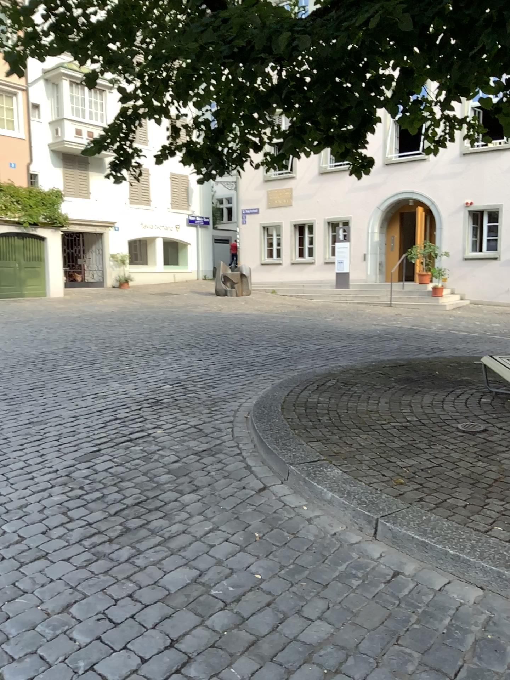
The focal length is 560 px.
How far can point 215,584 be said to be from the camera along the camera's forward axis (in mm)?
2473

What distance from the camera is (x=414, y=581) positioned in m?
2.44

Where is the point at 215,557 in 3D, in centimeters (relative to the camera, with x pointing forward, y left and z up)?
(269, 19, -105)

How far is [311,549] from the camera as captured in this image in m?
2.73

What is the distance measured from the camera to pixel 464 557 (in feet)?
8.27

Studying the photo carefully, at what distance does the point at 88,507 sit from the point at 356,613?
5.57 feet

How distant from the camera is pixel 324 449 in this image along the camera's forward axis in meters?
3.92

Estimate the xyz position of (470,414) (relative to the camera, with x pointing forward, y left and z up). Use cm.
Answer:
(470, -178, -64)

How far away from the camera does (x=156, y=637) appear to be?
2145 millimetres

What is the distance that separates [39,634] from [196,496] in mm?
1309

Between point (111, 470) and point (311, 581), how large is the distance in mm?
1807

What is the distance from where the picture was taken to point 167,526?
9.88 ft

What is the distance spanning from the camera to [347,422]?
454cm

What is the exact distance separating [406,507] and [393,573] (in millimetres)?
514

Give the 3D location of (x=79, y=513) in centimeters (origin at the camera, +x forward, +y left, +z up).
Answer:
(319, 100, -99)

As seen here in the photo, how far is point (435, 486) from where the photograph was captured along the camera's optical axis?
3258 millimetres
